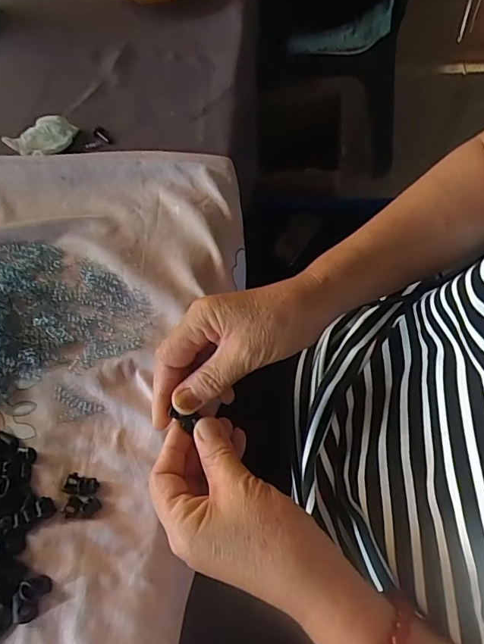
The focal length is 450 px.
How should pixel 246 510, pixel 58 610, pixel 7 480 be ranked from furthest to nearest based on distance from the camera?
pixel 7 480
pixel 58 610
pixel 246 510

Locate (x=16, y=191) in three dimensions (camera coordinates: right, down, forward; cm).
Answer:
(-25.5, -14.8, 51.2)

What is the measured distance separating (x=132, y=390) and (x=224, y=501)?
0.164 m

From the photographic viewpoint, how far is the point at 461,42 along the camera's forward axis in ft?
6.090

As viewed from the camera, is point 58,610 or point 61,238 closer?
point 58,610

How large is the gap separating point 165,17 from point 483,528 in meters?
0.748

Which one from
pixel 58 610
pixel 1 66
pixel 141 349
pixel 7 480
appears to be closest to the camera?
pixel 58 610

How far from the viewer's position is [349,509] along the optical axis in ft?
1.010

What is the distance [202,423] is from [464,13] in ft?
6.999

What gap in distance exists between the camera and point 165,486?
274 millimetres

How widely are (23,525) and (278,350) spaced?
228 mm

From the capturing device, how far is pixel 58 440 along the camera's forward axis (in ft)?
1.209

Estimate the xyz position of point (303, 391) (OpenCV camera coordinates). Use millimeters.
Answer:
(56, 64, 411)

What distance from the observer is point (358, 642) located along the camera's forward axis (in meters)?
0.223

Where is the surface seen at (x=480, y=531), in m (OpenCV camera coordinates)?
(0.134, 0.118, 0.248)

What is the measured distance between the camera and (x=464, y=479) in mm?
265

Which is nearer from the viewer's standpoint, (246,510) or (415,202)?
(246,510)

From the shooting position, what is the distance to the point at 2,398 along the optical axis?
0.393 m

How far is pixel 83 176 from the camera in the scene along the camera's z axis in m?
0.515

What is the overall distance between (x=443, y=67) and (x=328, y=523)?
2.171 meters

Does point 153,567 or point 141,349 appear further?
point 141,349

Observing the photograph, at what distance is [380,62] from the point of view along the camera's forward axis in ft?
2.989

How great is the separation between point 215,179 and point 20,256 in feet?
0.727
